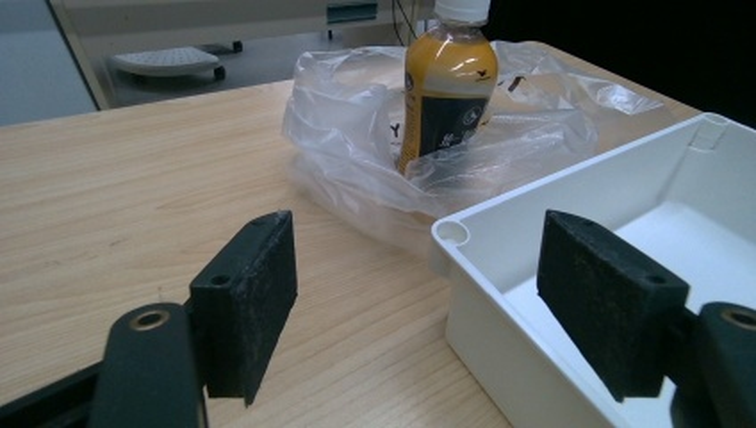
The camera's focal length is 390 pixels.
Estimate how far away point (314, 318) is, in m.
0.240
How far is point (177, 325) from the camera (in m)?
0.063
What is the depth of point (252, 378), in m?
0.074
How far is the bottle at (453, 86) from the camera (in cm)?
23.3
